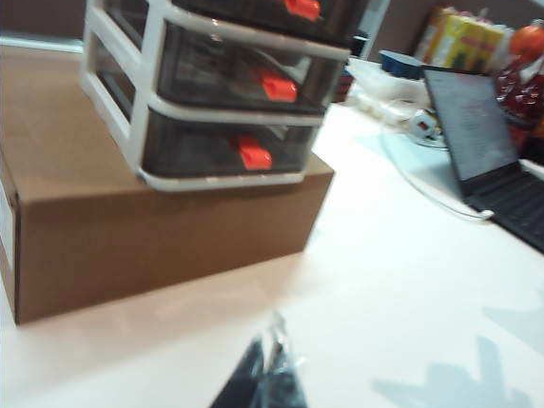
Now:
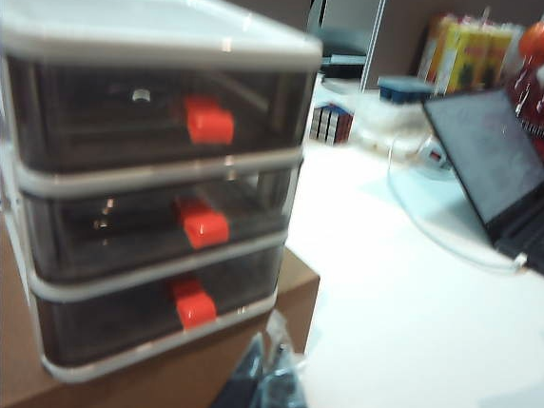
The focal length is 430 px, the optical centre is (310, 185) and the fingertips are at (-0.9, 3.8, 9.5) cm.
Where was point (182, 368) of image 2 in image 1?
[229, 210]
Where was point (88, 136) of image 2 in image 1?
out of view
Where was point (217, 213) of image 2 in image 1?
[286, 81]
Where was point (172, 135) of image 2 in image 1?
[271, 10]
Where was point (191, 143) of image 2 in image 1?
[287, 15]
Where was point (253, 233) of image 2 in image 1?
[301, 110]
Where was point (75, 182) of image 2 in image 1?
[202, 20]
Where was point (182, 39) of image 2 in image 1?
out of view
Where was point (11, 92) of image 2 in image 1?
out of view
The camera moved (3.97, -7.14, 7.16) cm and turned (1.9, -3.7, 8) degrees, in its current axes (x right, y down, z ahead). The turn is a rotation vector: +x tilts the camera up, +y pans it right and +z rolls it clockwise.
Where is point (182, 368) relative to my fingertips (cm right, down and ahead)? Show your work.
In image 1: (229, 210)
Lens distortion: small
Corrected for the turn = (229, 210) rotated by (-1.9, 3.7, -8) degrees = (262, 233)
Disparity in y = 233 - 368 = -135 px
Pixels from centre = 233 - 185 = 48 px
Depth = (focal length × move down - pixels from centre × move ahead) / disparity = (430 × (-7.14) - 48 × 7.16) / (-135) = (-3070.2 - 343.68) / (-135) = -3413.88 / (-135) = 25.3 cm
Right of the camera = (x - centre x) × depth / focal length = (182 - 310) × 25.3 / 430 = -7.5 cm
Down from the camera = (y - centre y) × depth / focal length = (368 - 185) × 25.3 / 430 = 10.8 cm
Offset = (right, down, depth) - fingertips = (-7.5, 10.8, 25.3) - (-0.9, 3.8, 9.5) = (-6.6, 7.0, 15.8) cm
Between the fingers? no
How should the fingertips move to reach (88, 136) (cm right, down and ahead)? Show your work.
In image 1: out of view, so can't triangulate
Depth ≈ 16.8 cm
Right of the camera = (x - centre x) × depth / focal length = (88 - 310) × 16.8 / 430 = -8.7 cm
Down from the camera = (y - centre y) × depth / focal length = (136 - 185) × 16.8 / 430 = -1.9 cm
Offset = (right, down, depth) - fingertips = (-8.7, -1.9, 16.8) - (-0.9, 3.8, 9.5) = (-7.8, -5.7, 7.3) cm
Between the fingers? no
